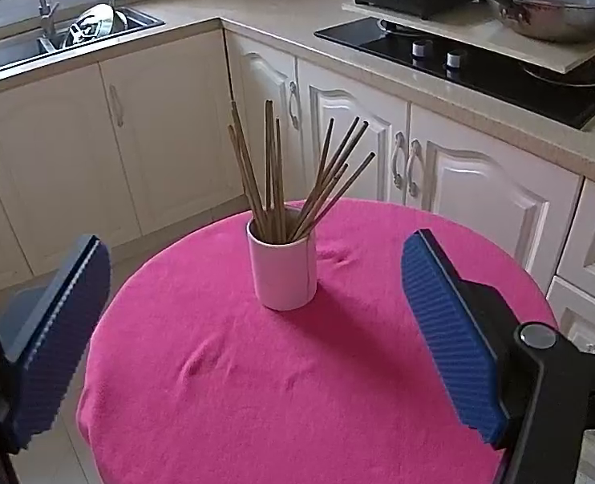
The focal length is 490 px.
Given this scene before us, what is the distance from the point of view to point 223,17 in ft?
4.631

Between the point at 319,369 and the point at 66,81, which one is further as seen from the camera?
the point at 66,81

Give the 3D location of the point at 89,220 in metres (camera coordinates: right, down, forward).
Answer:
(-0.678, -0.048, 1.531)

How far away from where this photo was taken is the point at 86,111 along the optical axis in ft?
4.347

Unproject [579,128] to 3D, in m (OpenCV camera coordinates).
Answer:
(0.484, -0.162, 0.732)

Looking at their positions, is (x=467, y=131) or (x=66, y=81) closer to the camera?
(x=467, y=131)

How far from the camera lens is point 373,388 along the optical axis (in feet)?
1.692

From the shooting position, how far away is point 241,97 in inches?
61.41

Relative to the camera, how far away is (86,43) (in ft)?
4.296

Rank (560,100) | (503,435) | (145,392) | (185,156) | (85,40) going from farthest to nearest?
(185,156) → (85,40) → (560,100) → (145,392) → (503,435)

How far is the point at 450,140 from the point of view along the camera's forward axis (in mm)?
904

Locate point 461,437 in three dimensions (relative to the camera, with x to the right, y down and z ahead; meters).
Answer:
(0.163, 0.206, 0.455)

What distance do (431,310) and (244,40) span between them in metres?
1.419

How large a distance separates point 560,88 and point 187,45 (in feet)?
3.545

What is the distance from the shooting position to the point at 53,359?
90 millimetres

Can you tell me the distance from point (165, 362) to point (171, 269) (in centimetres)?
16.5

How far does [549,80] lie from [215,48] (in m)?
1.032

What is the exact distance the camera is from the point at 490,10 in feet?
3.407

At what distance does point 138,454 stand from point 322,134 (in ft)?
3.227

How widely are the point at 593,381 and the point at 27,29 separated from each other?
1.950 m

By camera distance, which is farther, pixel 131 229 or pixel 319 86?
pixel 131 229

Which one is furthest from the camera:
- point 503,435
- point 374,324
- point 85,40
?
point 85,40

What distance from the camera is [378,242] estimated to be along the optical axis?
0.696 meters
